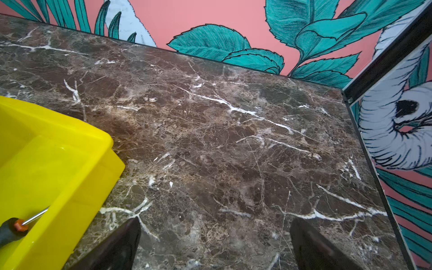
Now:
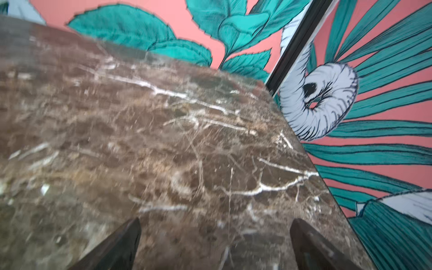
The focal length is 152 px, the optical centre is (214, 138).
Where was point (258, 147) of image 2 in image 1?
[319, 173]
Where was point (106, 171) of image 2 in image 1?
[200, 177]
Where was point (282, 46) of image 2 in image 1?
[378, 48]
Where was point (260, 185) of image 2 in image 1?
[314, 212]
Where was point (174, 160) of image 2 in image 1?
[243, 175]
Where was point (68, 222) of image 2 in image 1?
[183, 207]
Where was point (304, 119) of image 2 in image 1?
[389, 142]
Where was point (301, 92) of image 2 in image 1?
[392, 108]
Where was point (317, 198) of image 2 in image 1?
[377, 239]
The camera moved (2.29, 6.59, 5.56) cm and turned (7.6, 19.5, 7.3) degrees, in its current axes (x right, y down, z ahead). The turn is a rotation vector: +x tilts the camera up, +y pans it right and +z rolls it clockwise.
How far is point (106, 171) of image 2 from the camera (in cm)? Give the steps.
Match in image 1: (200, 177)
Lens distortion: small
With the camera's turn undone = (200, 177) rotated by (-7.6, -19.5, -7.3) degrees = (149, 210)
Shift in x = 149 − 106 = 43 px
Pixels from centre = 149 − 214 = -65 px
Depth = (focal length × move right − pixels from centre × move ahead) / shift = (152 × 2.29 − (-65) × 5.56) / 43 = (348.08 − (-361.4)) / 43 = 709.48 / 43 = 16.5 cm
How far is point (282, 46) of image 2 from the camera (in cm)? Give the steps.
Match in image 1: (378, 48)
Lens distortion: small, but non-square pixels can throw off triangulation
Estimated depth ≈ 43.5 cm
